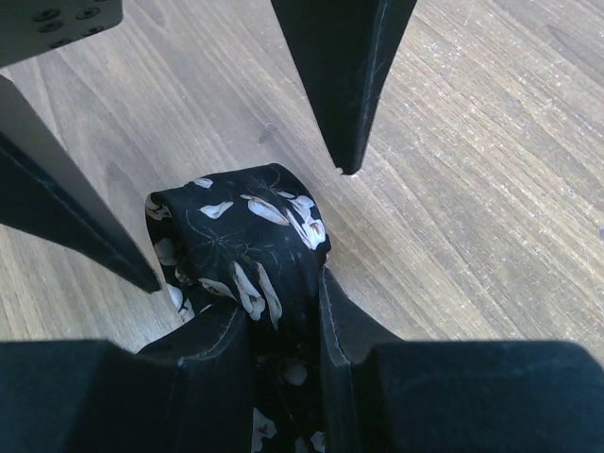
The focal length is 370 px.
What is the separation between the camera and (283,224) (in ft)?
0.387

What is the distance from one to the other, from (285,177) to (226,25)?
0.154 metres

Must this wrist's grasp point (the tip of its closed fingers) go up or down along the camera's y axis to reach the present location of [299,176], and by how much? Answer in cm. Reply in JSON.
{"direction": "up", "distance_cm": 4.7}

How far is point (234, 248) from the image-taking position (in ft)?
0.344

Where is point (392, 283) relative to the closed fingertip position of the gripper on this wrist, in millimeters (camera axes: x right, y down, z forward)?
(46, 5, 18)

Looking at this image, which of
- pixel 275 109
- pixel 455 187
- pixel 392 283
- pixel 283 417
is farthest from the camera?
pixel 275 109

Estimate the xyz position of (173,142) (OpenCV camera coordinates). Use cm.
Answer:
(-7.1, -4.7, 20.0)

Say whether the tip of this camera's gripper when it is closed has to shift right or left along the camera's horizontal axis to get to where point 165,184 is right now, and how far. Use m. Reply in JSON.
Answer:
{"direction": "left", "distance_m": 0.065}

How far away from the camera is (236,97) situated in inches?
8.43

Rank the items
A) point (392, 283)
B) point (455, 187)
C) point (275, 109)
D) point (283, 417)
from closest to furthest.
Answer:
point (283, 417), point (392, 283), point (455, 187), point (275, 109)

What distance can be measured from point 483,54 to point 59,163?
0.796ft

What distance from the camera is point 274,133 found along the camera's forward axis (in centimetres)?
20.3

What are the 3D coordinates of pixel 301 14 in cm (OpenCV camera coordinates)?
(-0.1, -7.1, 12.3)

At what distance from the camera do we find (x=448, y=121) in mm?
208

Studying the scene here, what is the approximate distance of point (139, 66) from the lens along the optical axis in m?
0.224

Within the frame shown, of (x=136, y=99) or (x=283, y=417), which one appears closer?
(x=283, y=417)

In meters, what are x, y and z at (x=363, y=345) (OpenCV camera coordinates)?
(0.012, 0.024, 0.075)

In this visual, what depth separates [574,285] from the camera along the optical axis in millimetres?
168

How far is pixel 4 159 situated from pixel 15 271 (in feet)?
0.435

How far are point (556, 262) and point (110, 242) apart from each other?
186 mm

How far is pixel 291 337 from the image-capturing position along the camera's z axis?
10.9cm

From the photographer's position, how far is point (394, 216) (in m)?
0.182

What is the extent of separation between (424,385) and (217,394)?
1.98 inches

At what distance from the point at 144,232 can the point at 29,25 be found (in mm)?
101

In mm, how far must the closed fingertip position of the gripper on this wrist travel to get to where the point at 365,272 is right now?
40

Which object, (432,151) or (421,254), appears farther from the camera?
(432,151)
